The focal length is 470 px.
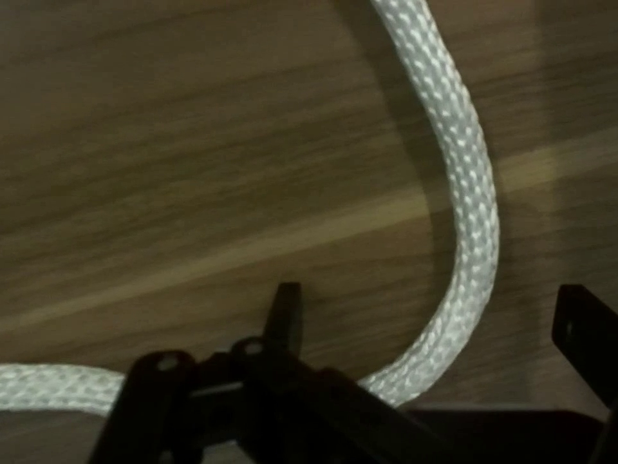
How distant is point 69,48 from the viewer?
0.459ft

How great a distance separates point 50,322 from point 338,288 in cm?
9.2

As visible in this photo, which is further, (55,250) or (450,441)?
(55,250)

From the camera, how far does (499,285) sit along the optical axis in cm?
16.4

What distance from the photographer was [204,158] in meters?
0.149

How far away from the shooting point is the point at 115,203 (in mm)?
150

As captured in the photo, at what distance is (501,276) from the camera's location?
16.4cm

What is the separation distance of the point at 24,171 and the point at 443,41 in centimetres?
13.3

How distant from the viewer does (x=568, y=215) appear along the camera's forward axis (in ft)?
0.528

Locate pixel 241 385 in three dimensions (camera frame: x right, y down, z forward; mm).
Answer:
(-15, 35, 110)

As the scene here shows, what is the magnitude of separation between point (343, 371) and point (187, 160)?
89 mm

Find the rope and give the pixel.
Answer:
(474, 206)

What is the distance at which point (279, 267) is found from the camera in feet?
0.516

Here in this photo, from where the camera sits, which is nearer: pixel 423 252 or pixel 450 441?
pixel 450 441

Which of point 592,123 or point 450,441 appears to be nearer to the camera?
point 450,441

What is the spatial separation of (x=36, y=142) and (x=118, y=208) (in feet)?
0.095

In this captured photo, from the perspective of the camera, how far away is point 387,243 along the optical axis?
0.519 feet

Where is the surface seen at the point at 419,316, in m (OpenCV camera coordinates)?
(0.039, 0.030, 0.164)
